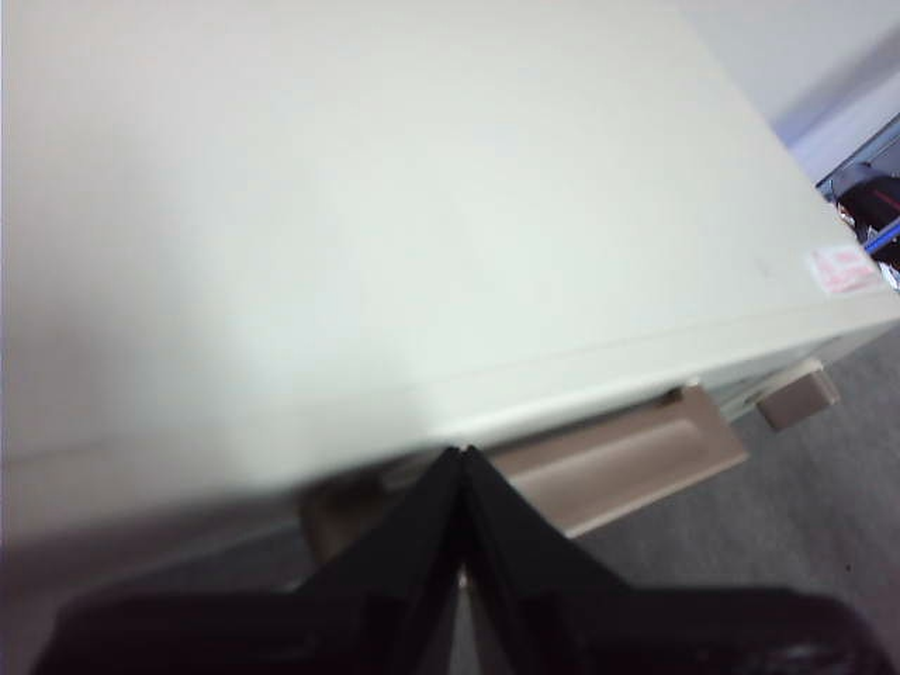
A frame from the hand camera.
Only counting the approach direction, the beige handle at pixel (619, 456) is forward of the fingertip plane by 3.5 cm.
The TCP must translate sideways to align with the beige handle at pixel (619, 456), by 4.3 cm to the right.
